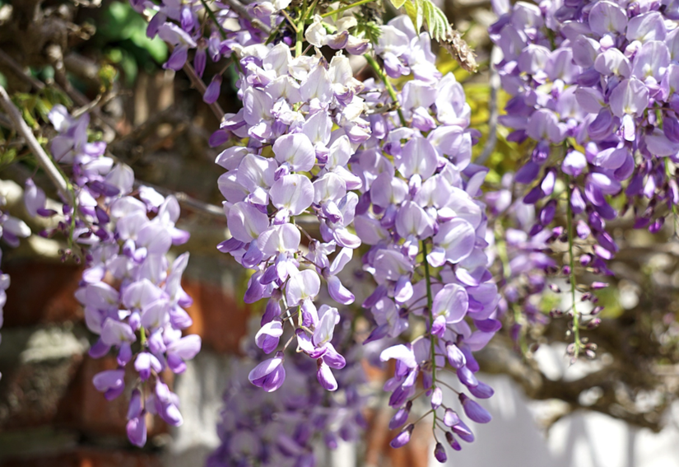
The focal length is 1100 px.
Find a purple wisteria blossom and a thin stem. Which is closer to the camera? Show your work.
Purple wisteria blossom: pixel (123, 271), depth ~ 64.7 cm
Thin stem: pixel (431, 321), depth ~ 57.2 cm
Comparison: 57.2 < 64.7
Answer: thin stem
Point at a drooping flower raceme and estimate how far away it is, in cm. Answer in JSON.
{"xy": [424, 231], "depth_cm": 58.2}
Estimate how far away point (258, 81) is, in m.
0.550
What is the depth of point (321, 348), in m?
0.524
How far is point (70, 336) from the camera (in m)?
0.898
